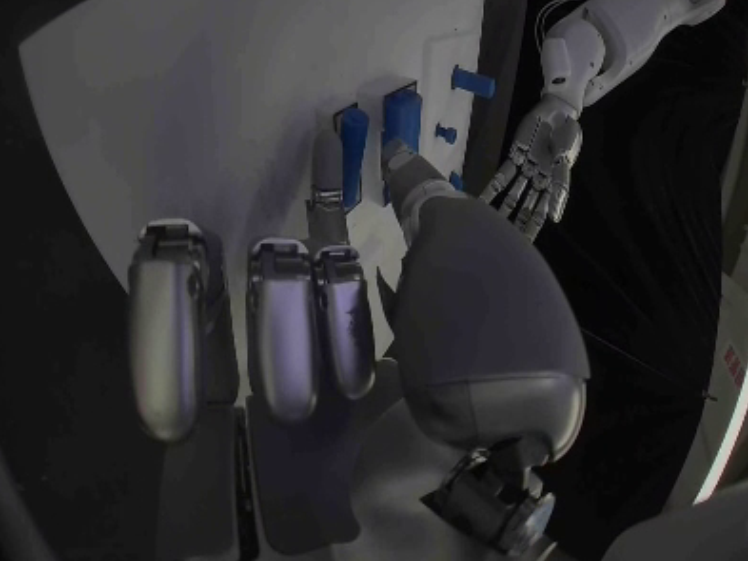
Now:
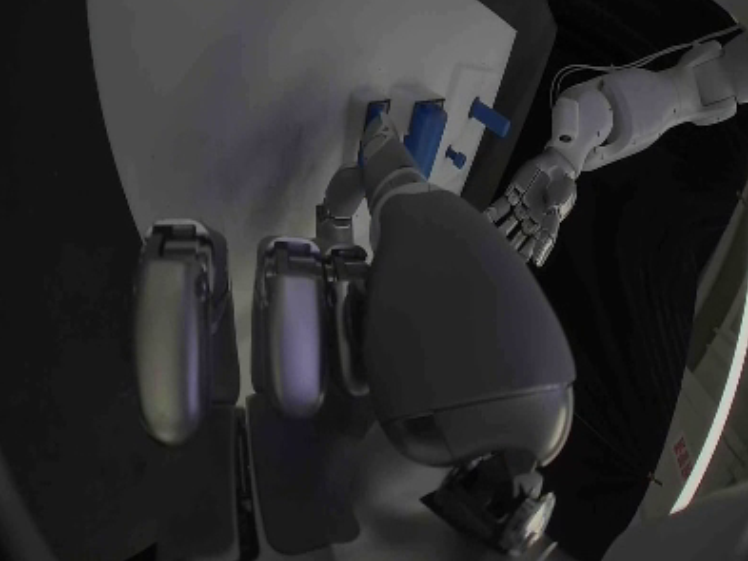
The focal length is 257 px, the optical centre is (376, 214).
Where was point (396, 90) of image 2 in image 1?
[364, 90]
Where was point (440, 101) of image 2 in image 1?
[412, 85]
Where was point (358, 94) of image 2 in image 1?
[323, 108]
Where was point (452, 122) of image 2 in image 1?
[432, 101]
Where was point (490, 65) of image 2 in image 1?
[464, 29]
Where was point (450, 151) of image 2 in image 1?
[439, 129]
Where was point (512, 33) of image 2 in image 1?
out of view
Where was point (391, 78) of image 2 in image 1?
[356, 80]
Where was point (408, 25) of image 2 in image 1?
[363, 20]
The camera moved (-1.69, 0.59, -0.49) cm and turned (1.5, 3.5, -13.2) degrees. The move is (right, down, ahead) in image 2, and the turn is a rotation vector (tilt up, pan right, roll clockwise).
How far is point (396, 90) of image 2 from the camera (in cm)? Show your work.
Same point in image 1: (364, 90)
Lens distortion: too large to triangulate
Estimated depth ≈ 18.6 cm
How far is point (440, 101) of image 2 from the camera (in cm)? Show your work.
Same point in image 1: (412, 85)
Lens distortion: too large to triangulate
Estimated depth ≈ 23.6 cm
